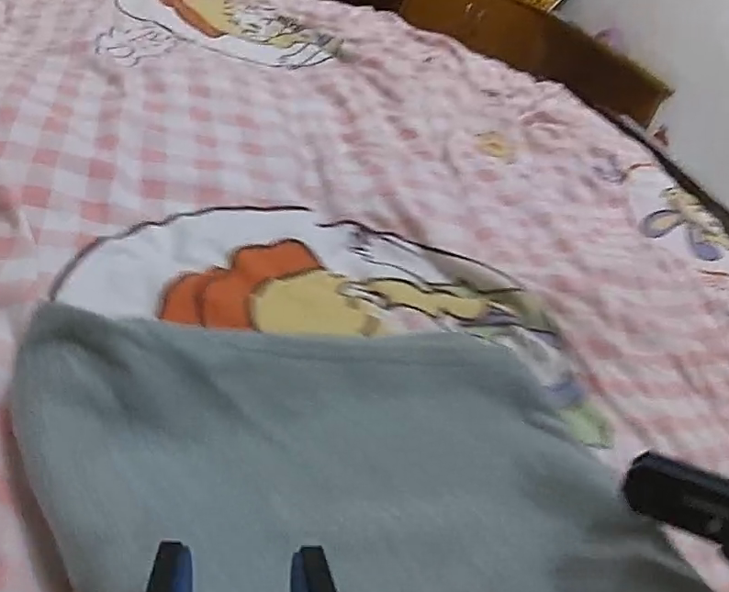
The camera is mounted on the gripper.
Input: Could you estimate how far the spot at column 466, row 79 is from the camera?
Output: about 33.0 in
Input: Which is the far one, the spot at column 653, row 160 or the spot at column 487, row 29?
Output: the spot at column 487, row 29
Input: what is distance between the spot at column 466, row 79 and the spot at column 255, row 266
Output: about 25.7 in
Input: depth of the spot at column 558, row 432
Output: about 9.3 in
